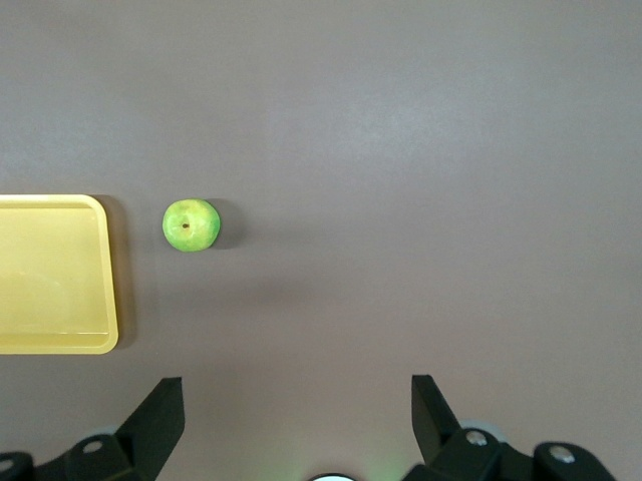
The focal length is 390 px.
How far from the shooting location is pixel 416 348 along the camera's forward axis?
658mm

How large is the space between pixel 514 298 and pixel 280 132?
18.31 inches

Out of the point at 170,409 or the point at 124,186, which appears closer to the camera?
the point at 170,409

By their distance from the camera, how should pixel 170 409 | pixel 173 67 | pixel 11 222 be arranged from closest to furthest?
pixel 170 409
pixel 173 67
pixel 11 222

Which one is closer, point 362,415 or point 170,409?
point 170,409

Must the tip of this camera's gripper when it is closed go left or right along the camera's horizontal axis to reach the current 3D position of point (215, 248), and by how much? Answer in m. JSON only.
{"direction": "left", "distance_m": 0.166}

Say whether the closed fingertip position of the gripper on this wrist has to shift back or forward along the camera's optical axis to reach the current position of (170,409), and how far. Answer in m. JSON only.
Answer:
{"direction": "back", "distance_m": 0.027}

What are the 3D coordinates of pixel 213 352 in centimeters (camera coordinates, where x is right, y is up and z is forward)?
(-18.9, -19.0, 66.6)

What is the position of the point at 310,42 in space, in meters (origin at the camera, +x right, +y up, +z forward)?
(-0.019, 0.297, 0.574)

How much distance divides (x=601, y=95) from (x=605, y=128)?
0.163 ft

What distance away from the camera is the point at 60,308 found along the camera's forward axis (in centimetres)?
65.2

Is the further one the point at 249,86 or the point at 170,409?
the point at 249,86

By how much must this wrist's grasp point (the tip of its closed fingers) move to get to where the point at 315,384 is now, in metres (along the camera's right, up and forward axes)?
(-0.003, -0.188, 0.510)

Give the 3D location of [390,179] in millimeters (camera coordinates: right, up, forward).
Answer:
(106, 98, 609)

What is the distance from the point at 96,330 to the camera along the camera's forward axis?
65.8cm

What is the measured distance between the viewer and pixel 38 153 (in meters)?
0.610

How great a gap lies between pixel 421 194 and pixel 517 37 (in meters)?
0.267

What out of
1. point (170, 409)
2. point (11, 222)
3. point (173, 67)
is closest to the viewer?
point (170, 409)

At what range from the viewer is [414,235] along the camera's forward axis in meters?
0.624

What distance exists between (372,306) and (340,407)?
19.5 cm

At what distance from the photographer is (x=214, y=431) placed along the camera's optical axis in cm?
69.4

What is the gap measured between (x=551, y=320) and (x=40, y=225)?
33.72 inches

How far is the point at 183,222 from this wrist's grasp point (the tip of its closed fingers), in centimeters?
44.7

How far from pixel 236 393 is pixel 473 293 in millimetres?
443

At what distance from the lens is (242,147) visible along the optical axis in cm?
60.4

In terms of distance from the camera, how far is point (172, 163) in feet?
2.002

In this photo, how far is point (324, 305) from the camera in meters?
0.647
